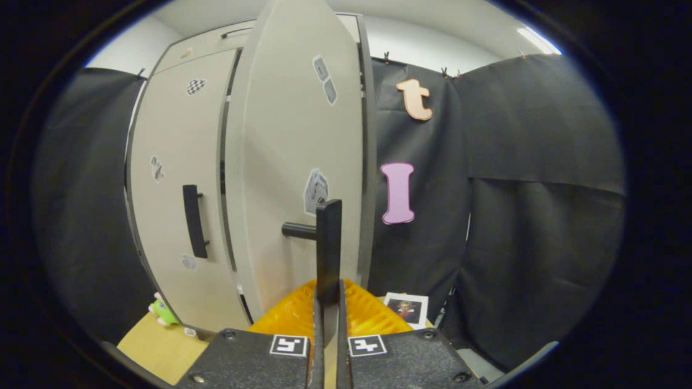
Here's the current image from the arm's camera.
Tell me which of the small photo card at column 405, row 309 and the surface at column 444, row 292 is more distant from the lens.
The surface at column 444, row 292.

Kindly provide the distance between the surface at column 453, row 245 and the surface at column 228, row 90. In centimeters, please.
122 centimeters.

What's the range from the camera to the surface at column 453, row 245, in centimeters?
98 centimeters.

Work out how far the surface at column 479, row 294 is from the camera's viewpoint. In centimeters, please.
80 centimeters.

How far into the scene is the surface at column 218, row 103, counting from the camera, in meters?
0.27 meters.

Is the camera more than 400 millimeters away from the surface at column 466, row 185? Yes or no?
Yes.

